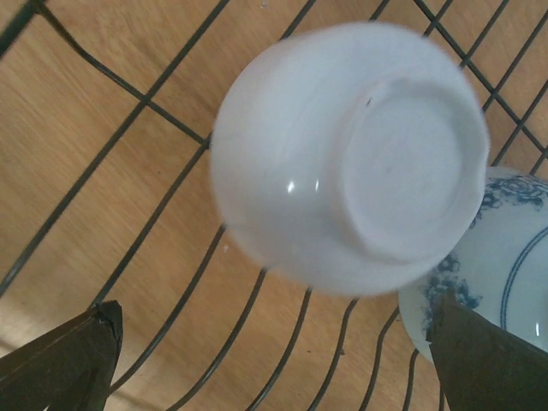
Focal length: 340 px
Direction to move the white bowl at <351, 141> so it's aligned with the gripper (right/left, image frame)? left
Compared to the blue-and-white patterned bowl at <495, 270>, which way vertically is the white bowl at <351, 141> in the image, down or up? up
Looking at this photo, which direction (right or left) should the gripper shift to avoid the blue-and-white patterned bowl at <495, 270>? left
If the blue-and-white patterned bowl at <495, 270> is the reference, is the white bowl at <351, 141> farther from the camera or closer? closer
